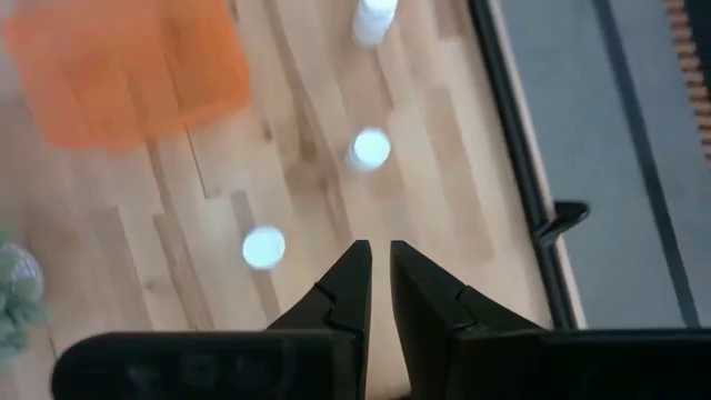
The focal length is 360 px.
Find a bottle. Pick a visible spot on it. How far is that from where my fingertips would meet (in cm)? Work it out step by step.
Where the fingertips would meet: pixel (387, 261), depth ≈ 10.9 cm
Bottle: pixel (369, 35), depth ≈ 40.1 cm
Forward = object depth - fingertip depth = 40.1 - 10.9 = 29.2 cm
Right of the fingertips ≈ 0.8 cm
Down from the fingertips ≈ -20.1 cm
Distance = √(forward² + right² + down²) = √(29.2² + 0.8² + (-20.1)²) = 35.5 cm
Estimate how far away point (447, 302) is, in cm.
6.7
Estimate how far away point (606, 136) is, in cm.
149.6
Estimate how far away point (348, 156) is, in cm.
41.3
